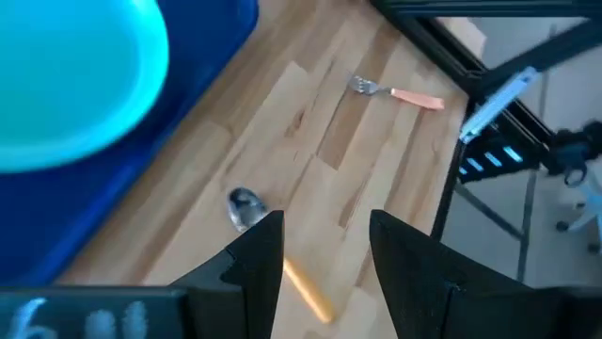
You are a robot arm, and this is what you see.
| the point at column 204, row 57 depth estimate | 371 mm. |
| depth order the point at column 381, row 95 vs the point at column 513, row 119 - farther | The point at column 513, row 119. |
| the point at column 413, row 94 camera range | 517 mm. |
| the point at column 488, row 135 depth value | 662 mm. |
